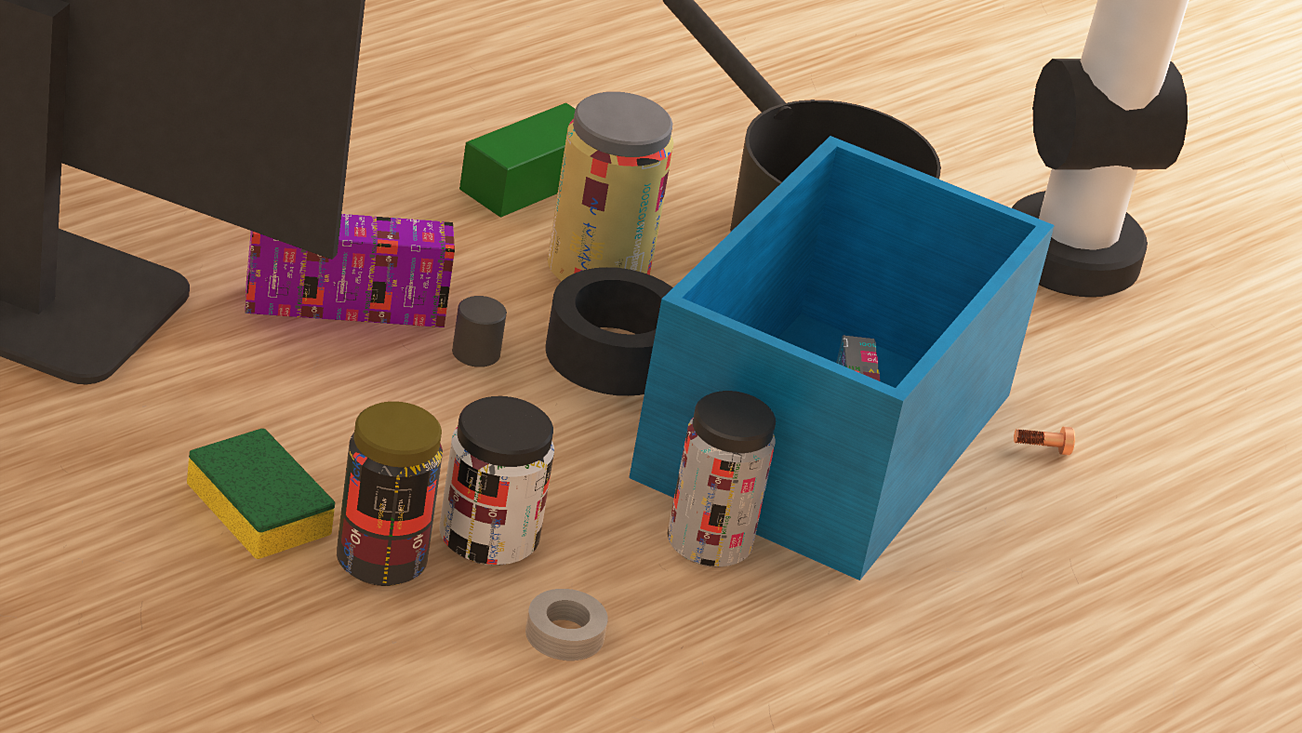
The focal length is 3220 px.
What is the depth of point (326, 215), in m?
2.413
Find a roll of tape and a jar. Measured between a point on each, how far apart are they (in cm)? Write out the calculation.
Roll of tape: pixel (596, 346), depth: about 255.7 cm
Jar: pixel (390, 493), depth: about 228.9 cm
Offset across the image: about 17.7 cm
Depth offset = 255.7 - 228.9 = 26.8 cm
Total distance = sqrt(offset across the image^2 + depth offset^2) = sqrt(17.7^2 + 26.8^2) = 32.1 cm
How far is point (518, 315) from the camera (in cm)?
265.1
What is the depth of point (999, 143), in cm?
299.3
